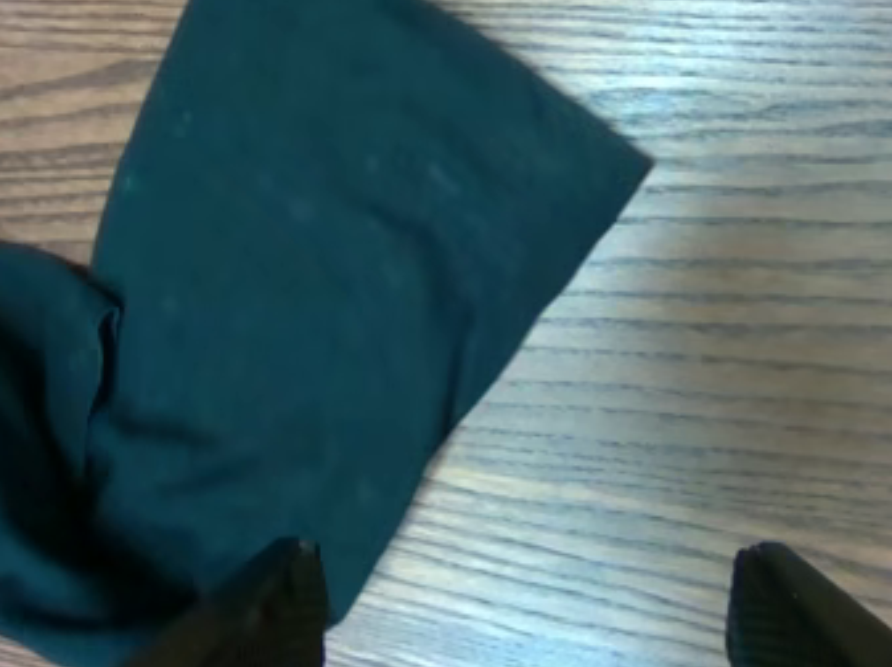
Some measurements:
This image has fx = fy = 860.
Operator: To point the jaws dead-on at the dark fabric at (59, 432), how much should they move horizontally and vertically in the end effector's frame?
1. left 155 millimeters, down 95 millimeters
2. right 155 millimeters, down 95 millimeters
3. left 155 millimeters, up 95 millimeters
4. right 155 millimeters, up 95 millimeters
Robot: 1.
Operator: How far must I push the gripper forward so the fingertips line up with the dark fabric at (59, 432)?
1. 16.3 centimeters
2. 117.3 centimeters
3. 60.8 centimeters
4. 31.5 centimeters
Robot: 1.
